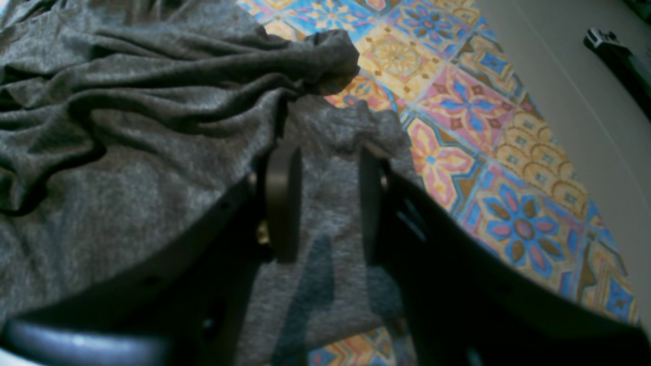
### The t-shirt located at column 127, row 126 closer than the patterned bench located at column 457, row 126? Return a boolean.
True

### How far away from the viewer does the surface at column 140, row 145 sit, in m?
About 0.182 metres from the camera.

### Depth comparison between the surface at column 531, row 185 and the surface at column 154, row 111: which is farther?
The surface at column 531, row 185 is more distant.

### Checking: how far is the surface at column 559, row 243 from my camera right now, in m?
It's about 0.224 metres away.

